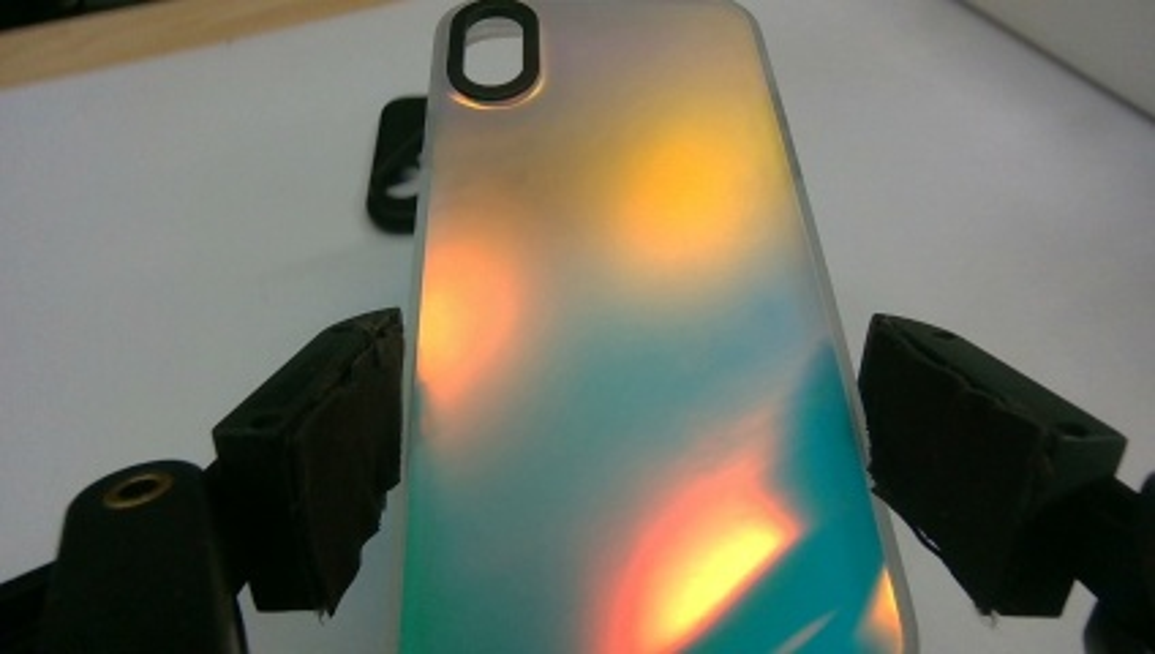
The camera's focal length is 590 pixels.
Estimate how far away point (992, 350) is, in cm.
21.2
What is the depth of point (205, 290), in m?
0.216
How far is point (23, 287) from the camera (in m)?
0.214
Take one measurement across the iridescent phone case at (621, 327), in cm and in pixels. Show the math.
Real span ≈ 6.4 cm
Edges: (418, 327), (837, 327)
Span in pixels = 837 - 418 = 419 px
